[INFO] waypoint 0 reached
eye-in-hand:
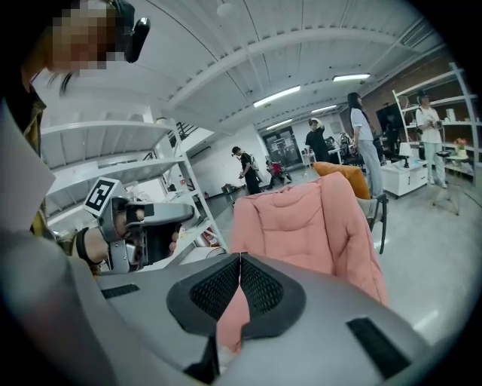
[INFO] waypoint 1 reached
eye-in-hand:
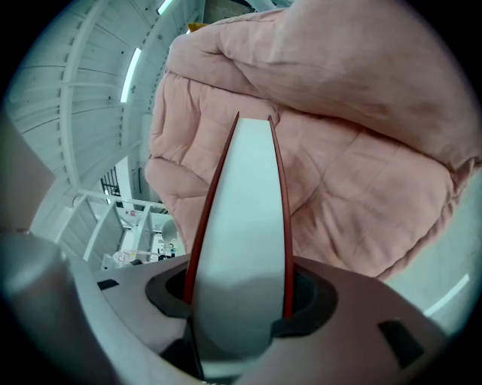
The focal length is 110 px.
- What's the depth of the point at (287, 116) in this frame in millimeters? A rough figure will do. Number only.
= 222
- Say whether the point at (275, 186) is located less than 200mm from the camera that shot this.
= Yes
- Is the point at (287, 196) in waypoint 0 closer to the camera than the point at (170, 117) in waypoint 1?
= No
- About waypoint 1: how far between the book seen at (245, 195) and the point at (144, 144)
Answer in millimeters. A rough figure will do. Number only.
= 5318
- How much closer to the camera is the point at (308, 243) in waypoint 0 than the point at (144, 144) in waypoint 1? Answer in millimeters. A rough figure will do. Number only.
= 2871
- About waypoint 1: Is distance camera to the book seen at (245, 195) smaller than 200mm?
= Yes
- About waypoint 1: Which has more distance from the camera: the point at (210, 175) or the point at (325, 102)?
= point at (210, 175)
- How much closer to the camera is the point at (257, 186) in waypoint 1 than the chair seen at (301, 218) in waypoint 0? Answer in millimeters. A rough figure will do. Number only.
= 443
